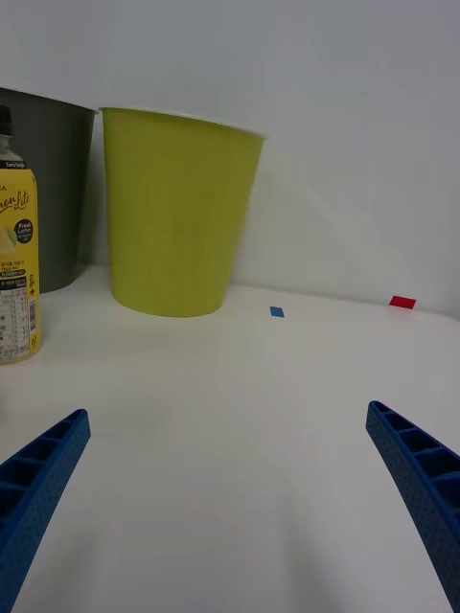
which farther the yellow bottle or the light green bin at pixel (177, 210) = the light green bin
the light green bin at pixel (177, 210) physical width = 17.0 centimeters
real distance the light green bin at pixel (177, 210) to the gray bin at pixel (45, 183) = 15.8 centimeters
